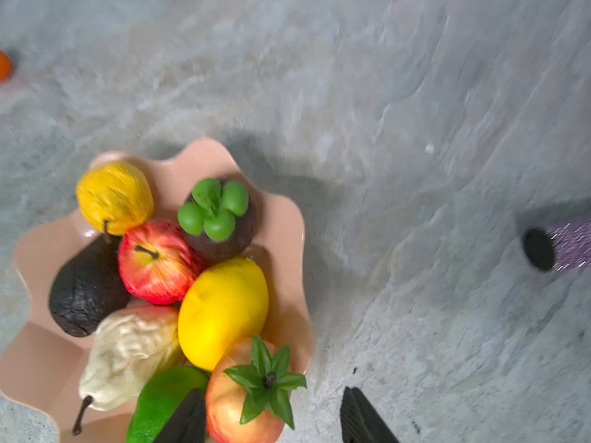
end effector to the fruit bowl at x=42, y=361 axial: 108 millimeters
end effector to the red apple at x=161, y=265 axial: 124 millimeters
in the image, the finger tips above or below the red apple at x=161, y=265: below
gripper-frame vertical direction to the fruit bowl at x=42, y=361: down
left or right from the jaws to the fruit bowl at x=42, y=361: left
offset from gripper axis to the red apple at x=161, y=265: left by 80 millimeters, down by 28 millimeters
